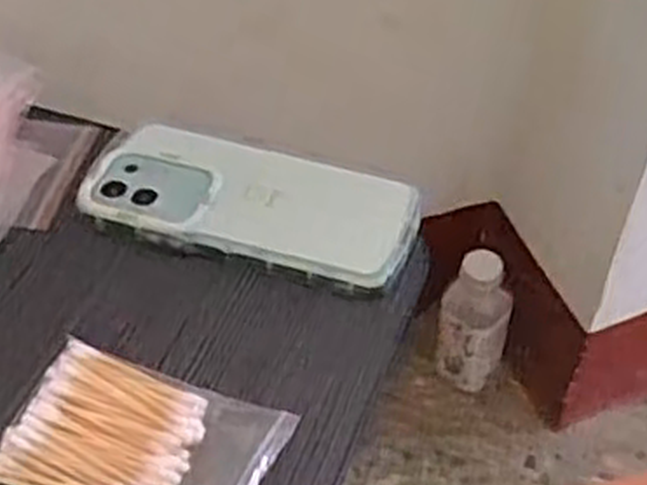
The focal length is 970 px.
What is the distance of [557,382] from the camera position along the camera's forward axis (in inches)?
37.97

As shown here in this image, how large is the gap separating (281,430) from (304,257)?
0.340ft

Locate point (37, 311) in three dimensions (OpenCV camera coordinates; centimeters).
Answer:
(-13.6, 3.4, 49.1)

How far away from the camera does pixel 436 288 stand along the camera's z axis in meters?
0.965

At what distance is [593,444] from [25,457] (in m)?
0.689

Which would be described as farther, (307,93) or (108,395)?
(307,93)

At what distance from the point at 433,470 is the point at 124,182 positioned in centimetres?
54.8

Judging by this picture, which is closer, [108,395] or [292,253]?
[108,395]

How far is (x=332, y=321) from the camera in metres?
0.484

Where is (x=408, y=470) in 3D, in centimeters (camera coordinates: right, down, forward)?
(8.5, 22.5, 95.6)

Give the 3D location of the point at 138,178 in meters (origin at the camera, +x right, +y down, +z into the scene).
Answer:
(-0.094, -0.033, 0.520)

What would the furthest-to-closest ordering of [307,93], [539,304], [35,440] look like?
[539,304] > [307,93] > [35,440]

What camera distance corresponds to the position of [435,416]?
3.244 feet

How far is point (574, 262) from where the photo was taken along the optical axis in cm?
85.4

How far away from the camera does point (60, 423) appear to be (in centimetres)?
42.7

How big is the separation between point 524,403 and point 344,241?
21.77 inches

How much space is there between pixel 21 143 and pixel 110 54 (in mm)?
170

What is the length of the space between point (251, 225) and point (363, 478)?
0.521 m

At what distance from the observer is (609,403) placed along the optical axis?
979 mm

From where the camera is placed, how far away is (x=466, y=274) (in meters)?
0.899

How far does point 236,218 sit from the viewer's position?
504 millimetres

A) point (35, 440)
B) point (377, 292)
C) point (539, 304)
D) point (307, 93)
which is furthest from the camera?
point (539, 304)

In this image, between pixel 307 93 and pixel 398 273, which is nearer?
pixel 398 273
